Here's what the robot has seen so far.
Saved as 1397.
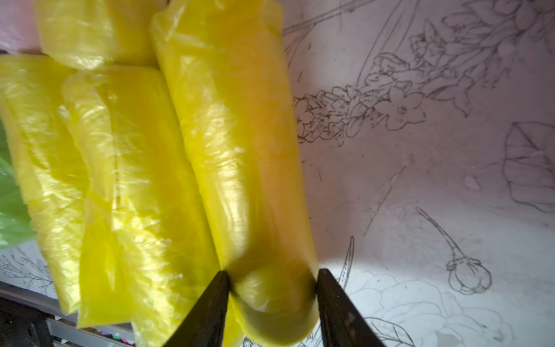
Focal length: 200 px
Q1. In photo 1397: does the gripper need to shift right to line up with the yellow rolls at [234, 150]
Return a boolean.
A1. False

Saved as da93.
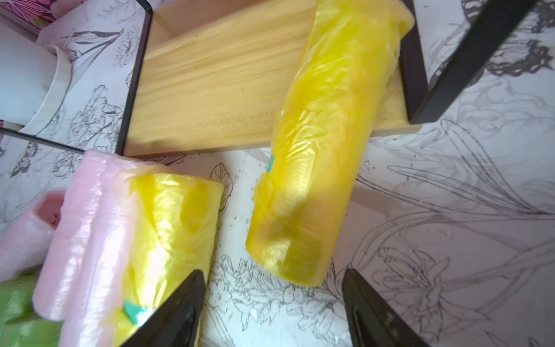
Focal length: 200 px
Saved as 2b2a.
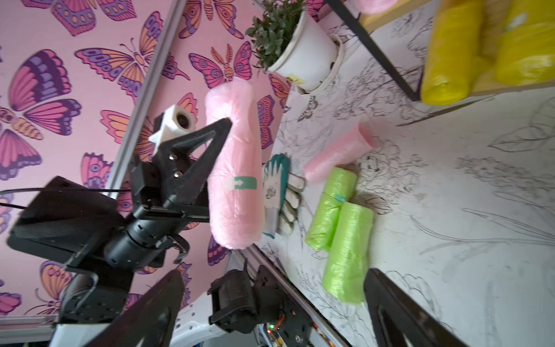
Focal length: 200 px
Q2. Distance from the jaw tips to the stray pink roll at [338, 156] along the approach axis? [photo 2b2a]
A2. Roughly 27.5 cm.

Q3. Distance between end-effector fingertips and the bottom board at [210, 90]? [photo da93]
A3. Approximately 16.8 cm.

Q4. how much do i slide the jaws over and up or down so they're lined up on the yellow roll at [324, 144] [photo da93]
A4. Jog 2.5 cm to the right and 5.5 cm up.

